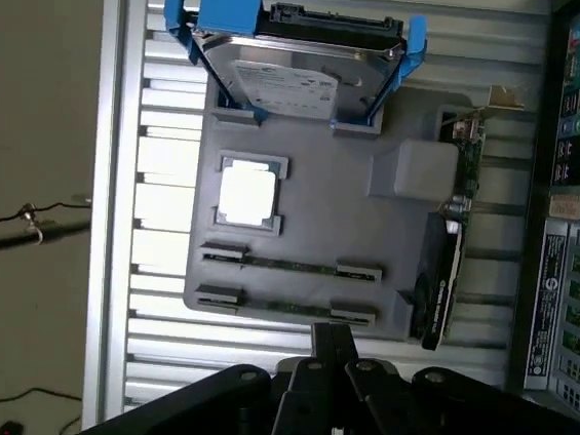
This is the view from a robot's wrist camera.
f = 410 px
- the grey holder tray located at (311, 213)–the square silver processor located at (246, 194) distance: 6 cm
- distance camera to the blue bracket located at (230, 10): 18 cm
- camera depth of the grey holder tray located at (311, 213): 34 cm
- camera depth of the upright green expansion card located at (453, 231): 26 cm
- the square silver processor located at (246, 194) camera distance: 32 cm
- estimated 3D distance, the blue bracket located at (230, 10) to the upright green expansion card located at (453, 231): 19 cm
